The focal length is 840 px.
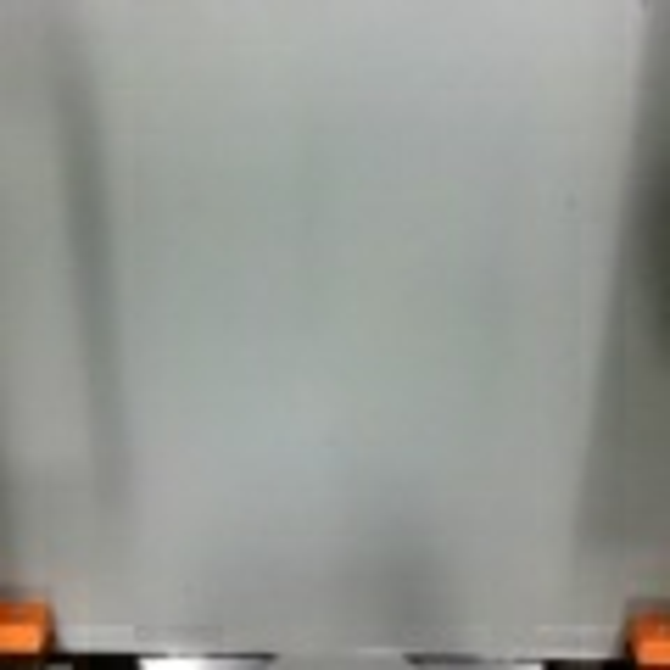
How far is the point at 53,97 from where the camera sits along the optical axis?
0.299m

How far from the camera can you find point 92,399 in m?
0.343

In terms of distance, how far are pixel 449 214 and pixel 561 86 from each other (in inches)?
2.28

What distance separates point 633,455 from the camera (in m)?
0.345

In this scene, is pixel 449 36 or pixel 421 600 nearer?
pixel 449 36

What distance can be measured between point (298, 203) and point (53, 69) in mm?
94

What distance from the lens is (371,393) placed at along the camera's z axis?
0.343 meters

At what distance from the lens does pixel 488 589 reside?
0.375 m

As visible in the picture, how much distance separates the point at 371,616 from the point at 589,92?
0.779ft

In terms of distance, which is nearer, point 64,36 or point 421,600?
point 64,36

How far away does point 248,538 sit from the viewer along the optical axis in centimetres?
36.8

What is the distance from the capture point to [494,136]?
30.3cm

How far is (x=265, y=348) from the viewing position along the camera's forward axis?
0.335m

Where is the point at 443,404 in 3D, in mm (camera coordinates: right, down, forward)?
(33, 18, 344)

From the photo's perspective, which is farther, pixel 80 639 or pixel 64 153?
pixel 80 639

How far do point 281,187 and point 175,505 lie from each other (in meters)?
0.145

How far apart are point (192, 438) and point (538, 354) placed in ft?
0.476

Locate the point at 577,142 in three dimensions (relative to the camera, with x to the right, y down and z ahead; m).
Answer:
(0.077, -0.078, 0.303)

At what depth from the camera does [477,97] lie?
0.298m

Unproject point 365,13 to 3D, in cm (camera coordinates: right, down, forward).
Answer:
(0.1, -11.6, 28.6)

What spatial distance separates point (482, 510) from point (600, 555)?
2.19 inches
